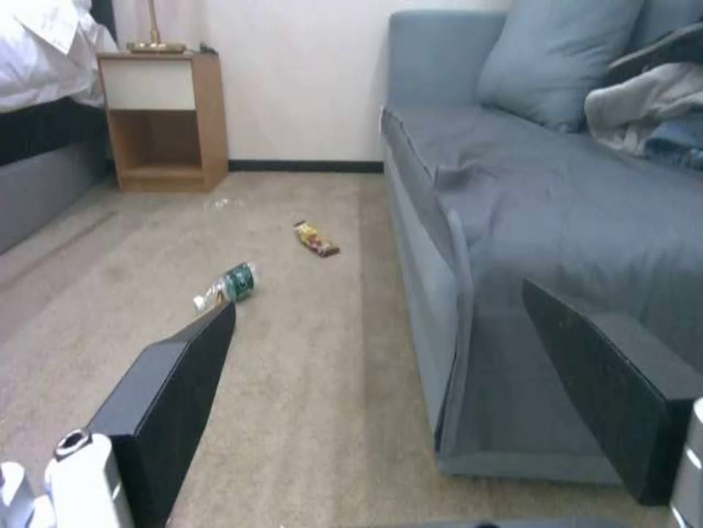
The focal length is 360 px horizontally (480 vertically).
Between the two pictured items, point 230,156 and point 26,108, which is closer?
point 26,108

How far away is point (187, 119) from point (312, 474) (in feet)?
5.446

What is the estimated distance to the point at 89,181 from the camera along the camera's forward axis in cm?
161.2

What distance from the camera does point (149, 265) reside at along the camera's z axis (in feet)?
3.537

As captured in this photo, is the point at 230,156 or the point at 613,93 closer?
the point at 613,93

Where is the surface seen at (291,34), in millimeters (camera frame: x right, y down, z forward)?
(-289, -812, 1722)

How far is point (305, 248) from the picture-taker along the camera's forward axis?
118.5 cm

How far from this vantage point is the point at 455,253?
1.344 feet

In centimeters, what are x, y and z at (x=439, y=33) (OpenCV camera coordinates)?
(38.3, -74.0, 156.3)

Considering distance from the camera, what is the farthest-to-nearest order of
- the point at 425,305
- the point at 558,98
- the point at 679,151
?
the point at 558,98, the point at 679,151, the point at 425,305

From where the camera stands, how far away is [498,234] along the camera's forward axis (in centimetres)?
39.8

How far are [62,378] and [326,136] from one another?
1408mm

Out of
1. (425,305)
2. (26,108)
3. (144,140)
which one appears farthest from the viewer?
(144,140)

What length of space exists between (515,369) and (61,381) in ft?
2.645

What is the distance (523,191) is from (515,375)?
21.9cm

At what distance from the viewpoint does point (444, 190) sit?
0.517 meters

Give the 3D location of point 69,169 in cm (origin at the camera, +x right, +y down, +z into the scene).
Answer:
(-114.9, -27.7, 145.4)

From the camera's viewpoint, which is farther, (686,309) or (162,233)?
(162,233)

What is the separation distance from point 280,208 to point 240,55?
0.694 m

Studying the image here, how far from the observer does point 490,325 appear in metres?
0.382

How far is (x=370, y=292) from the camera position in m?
0.973

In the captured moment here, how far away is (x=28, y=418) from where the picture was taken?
62.3cm

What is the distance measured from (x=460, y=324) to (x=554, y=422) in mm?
154
